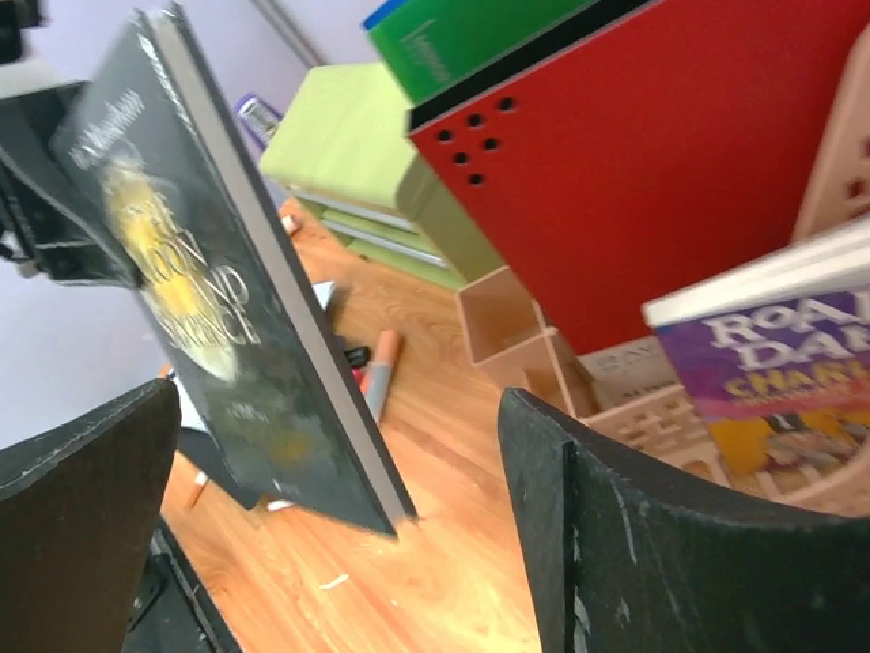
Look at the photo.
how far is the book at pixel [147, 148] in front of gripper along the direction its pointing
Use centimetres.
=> 11.3
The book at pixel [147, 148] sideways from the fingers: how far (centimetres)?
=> left: 7.6
